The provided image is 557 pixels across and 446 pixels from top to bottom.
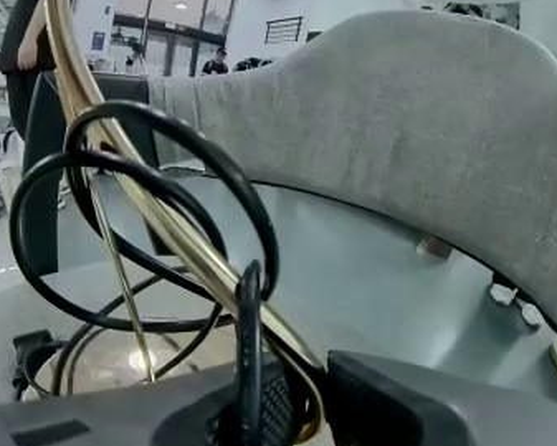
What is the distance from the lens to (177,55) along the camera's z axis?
487.1 cm

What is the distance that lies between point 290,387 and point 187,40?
6.64 metres

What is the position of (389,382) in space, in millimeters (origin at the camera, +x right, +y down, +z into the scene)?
(35, 53, 69)

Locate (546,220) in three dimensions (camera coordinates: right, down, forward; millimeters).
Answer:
(223, -4, 141)

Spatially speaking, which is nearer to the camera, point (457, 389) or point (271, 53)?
point (457, 389)

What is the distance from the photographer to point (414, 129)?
23.0 centimetres

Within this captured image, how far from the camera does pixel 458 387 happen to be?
5.6 cm

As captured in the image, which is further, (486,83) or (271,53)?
(271,53)

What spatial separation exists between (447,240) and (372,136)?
14.1 cm

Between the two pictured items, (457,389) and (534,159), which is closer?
(457,389)

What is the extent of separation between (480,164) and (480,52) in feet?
0.43

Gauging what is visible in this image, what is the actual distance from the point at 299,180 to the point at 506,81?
0.842 ft

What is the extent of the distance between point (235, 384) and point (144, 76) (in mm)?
282

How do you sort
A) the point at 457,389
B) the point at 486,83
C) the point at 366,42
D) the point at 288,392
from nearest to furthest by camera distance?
the point at 457,389 < the point at 288,392 < the point at 486,83 < the point at 366,42

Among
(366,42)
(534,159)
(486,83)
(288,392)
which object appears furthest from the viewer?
(366,42)

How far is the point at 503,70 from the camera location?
0.563ft

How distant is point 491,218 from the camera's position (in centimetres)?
18.7

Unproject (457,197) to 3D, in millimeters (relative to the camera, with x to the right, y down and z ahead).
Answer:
(177, -27, 212)

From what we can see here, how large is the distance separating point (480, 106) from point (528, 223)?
0.408 ft

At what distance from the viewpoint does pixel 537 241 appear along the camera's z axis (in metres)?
0.15

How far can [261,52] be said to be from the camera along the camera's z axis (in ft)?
14.96

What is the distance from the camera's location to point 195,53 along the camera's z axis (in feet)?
16.69

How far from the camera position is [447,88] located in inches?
8.13
